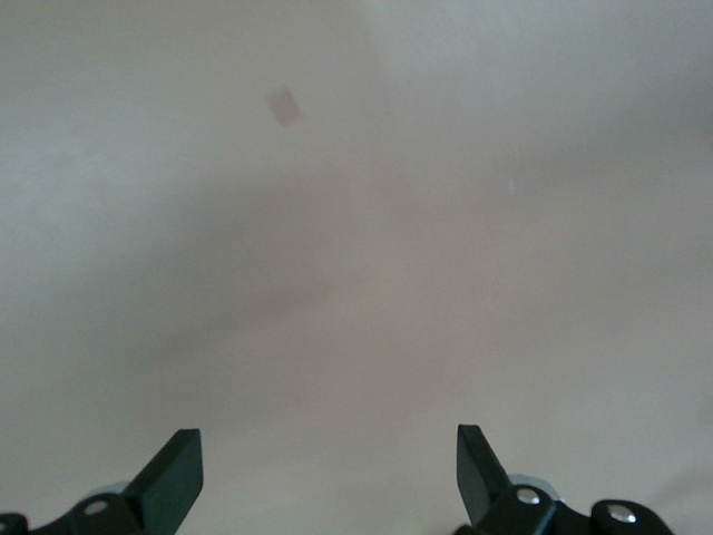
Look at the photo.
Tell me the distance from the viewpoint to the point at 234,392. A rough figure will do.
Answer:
Close to 53 centimetres.
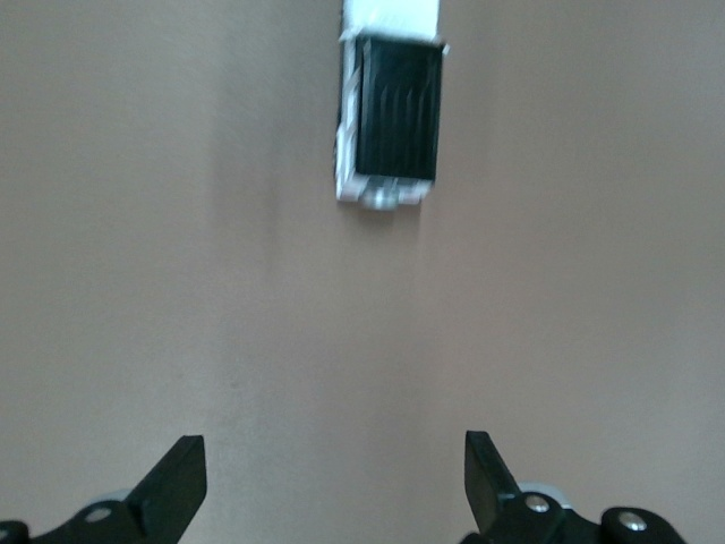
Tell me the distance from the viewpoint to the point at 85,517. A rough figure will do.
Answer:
Close to 10 centimetres.
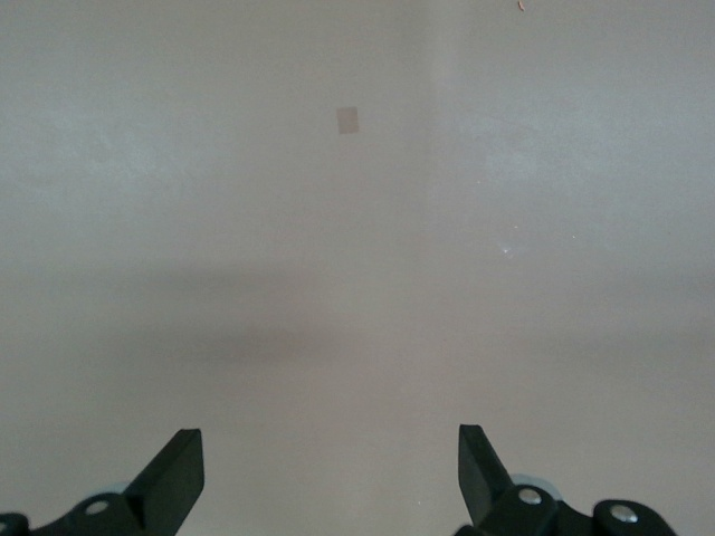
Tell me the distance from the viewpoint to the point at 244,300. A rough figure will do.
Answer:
Close to 55 centimetres.
